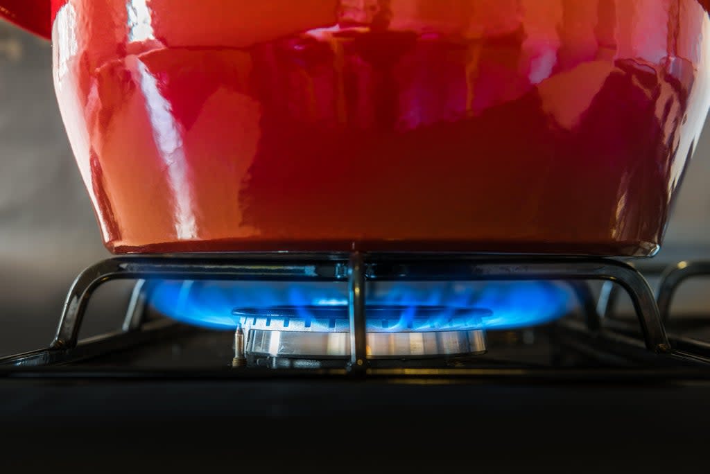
So how far away from us is the pot bottom at (x=395, y=247) in this picture?
Answer: 31.2 cm
So how far away from us is the burner head at (x=380, y=326) in this picture?
Answer: 32.9 cm
So how far away from us is the stainless steel burner base at (x=374, y=344) in this picture?
Answer: 32.8 cm
So how far away from us is the burner cap at (x=373, y=315) in this picture?
Answer: 33.9 cm
So how far away from us is the point at (x=63, y=24) in this picture?
Answer: 32.9 cm
So how far away from us is the point at (x=382, y=66) in this picture?
Answer: 29.6 cm
Is the point at (x=146, y=212) less than 63 cm from the camera?
Answer: yes
